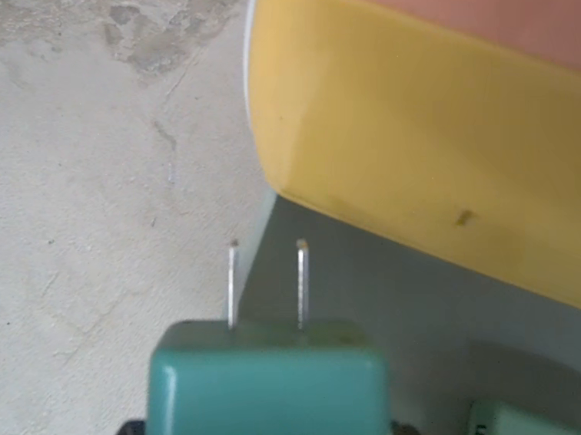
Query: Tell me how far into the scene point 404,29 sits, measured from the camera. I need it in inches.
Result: About 2.7in.
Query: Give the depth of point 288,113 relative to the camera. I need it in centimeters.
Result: Around 9.7cm.
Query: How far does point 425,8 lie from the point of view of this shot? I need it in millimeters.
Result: Maybe 63mm.
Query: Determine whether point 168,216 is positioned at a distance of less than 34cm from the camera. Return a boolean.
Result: true
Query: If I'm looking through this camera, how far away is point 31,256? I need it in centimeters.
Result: Point 31,256 sits about 23.2cm away.
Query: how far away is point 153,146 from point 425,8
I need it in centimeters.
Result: The distance is about 20.4cm.
